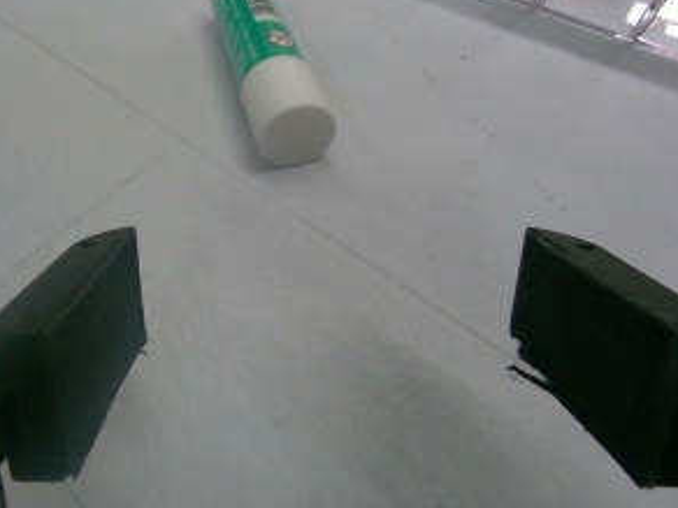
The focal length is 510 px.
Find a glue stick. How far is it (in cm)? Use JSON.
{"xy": [291, 119], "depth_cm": 15.3}
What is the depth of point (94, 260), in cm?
8.1
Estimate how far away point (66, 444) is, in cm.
6.6
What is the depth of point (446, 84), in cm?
19.4
